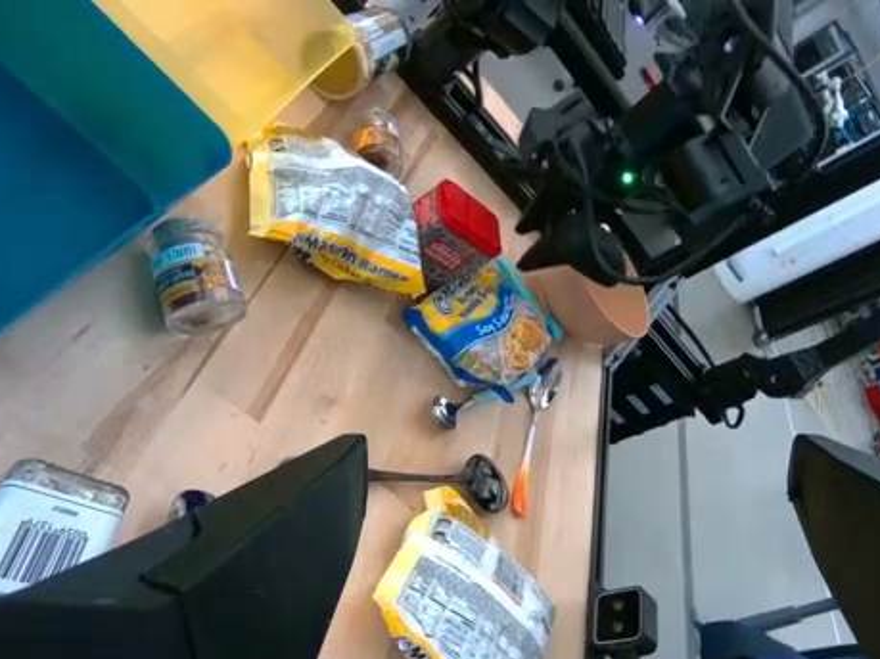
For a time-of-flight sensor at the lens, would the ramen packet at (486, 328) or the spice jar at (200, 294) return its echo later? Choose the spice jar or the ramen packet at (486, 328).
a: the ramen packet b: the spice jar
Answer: a
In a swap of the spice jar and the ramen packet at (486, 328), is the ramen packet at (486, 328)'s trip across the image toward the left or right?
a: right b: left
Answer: b
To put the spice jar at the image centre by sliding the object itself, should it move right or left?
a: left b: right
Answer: b
